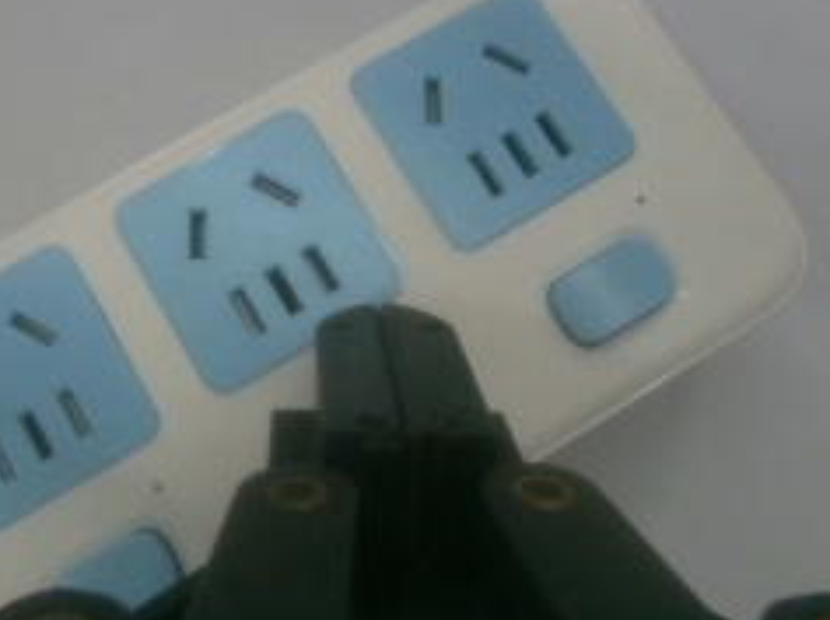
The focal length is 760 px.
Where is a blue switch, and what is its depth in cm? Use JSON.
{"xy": [611, 288], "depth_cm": 11.1}
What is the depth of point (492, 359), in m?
0.111
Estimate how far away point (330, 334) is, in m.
0.103
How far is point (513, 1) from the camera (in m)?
0.121
